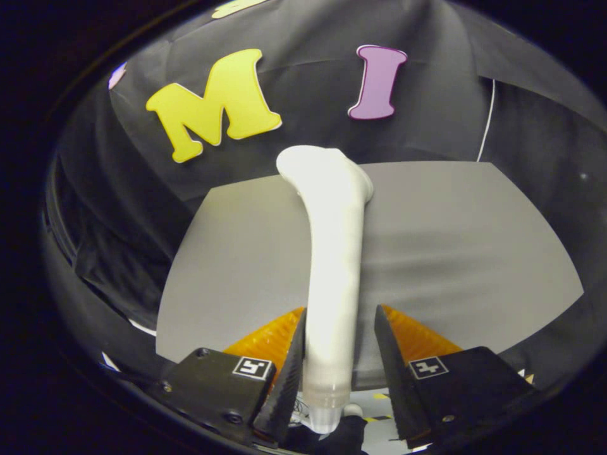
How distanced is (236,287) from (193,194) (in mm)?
673

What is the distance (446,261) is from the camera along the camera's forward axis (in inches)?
5.11

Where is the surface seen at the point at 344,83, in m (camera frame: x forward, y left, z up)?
(0.419, -0.083, 0.465)

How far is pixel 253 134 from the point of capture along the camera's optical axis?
21.09 inches

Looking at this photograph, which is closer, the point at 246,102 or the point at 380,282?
the point at 380,282

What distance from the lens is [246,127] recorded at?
513 millimetres

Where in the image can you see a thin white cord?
[488, 119]

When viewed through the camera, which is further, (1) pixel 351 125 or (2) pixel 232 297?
(1) pixel 351 125

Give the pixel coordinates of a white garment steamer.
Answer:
[334, 253]

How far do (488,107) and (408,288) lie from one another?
76.1 cm

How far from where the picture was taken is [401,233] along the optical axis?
0.163m

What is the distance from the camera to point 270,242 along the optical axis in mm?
200

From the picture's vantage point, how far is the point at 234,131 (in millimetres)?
518

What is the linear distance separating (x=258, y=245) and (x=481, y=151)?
0.807 metres

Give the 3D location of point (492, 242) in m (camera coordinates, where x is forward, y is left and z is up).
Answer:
(0.124, -0.169, -0.015)

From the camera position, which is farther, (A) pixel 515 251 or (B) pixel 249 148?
(B) pixel 249 148

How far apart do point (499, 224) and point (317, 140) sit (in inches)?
22.13

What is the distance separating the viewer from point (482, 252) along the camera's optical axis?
0.122m

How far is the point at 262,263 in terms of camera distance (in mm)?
182
